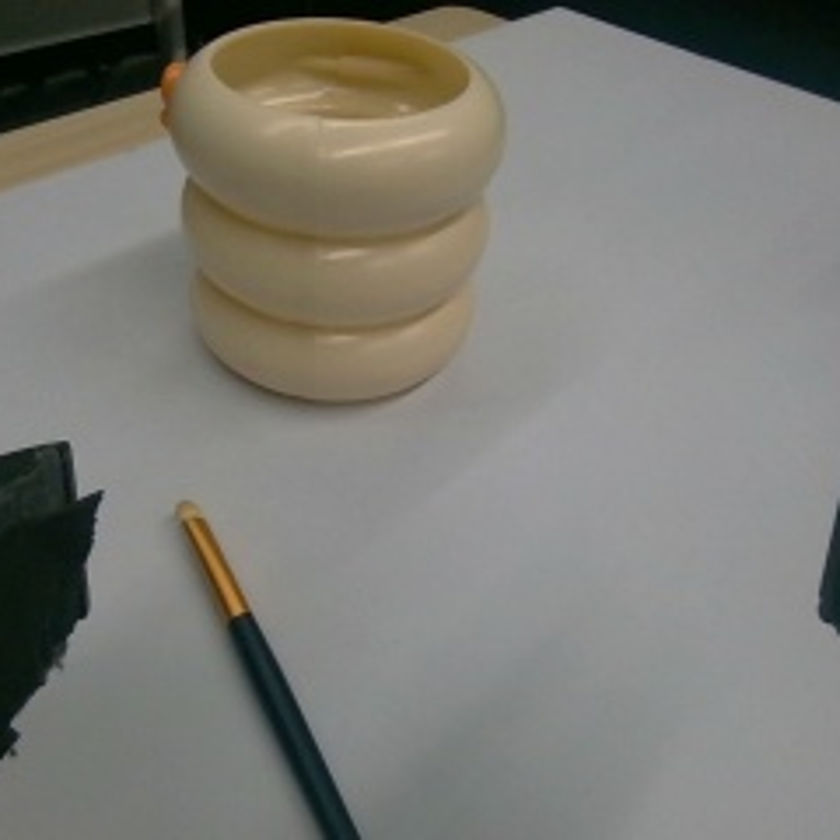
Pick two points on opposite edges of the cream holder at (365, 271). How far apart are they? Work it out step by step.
Actual span ≈ 9.5 cm
Edges: (183, 210), (484, 210)
Span in pixels = 484 - 183 = 301 px
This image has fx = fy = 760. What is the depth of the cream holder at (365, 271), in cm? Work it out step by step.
Distance = focal length · actual span / span in pixels = 760 · 9.5 / 301 = 24.0 cm
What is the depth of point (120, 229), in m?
0.336
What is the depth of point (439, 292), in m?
0.243
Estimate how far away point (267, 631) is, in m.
0.208
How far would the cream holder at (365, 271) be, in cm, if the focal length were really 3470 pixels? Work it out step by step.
Distance = focal length · actual span / span in pixels = 3470 · 9.5 / 301 = 109.5 cm
